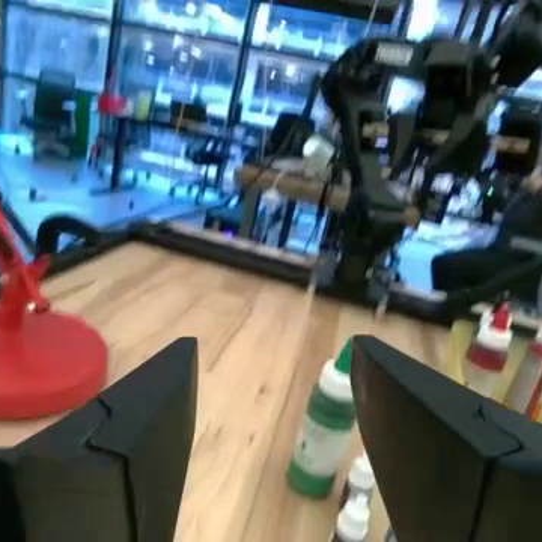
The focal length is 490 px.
How much more must the gripper move forward for its fingers to be level with the green bottle seen at (321,422), in mm? Return JSON.
Answer: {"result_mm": 177}
What's the left-right separation from the fingertips to the green bottle seen at (321,422), in mm? Return JSON. Count right as positive.
Answer: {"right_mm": 48}
